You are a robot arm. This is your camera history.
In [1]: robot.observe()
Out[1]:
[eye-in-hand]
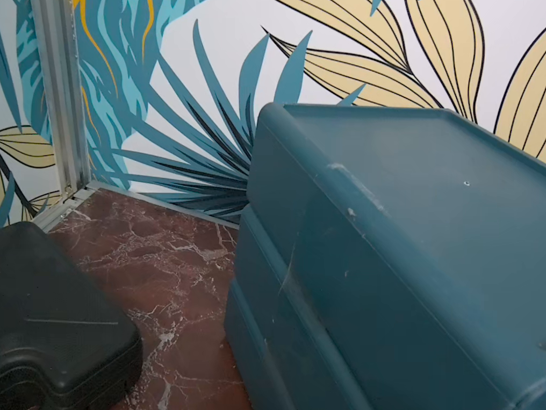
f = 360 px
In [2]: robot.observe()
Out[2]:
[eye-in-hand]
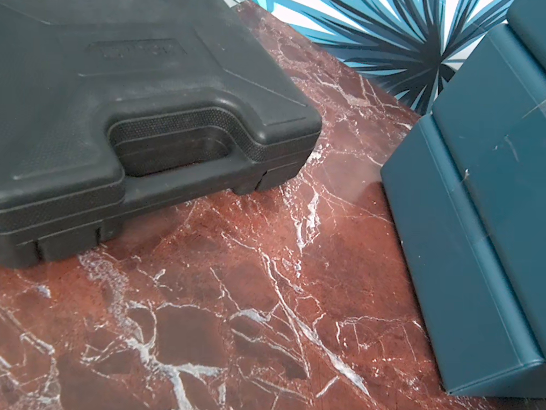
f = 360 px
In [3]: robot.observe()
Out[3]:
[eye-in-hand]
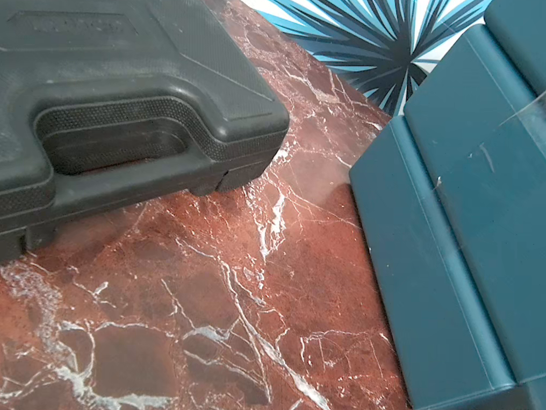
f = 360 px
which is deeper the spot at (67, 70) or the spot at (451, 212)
The spot at (451, 212).
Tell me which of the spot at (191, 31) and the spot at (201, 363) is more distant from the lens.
The spot at (191, 31) is further.
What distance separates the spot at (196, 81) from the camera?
That's 23.1cm.
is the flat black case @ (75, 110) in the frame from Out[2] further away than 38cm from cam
no
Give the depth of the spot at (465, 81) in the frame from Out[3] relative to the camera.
Roughly 24.4cm.
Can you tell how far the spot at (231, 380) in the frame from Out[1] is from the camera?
About 32.5cm from the camera.
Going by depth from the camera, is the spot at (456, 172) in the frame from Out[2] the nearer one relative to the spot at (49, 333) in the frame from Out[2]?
no
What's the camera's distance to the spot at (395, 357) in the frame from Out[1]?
That's 15.0cm.
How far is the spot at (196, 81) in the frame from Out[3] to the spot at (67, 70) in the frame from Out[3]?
I'd say 7.3cm.
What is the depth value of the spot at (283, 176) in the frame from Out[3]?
Maybe 32.1cm.
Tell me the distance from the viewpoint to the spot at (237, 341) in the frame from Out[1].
I'd estimate 32.1cm.
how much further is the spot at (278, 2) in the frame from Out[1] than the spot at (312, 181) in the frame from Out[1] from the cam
22.0cm more distance.
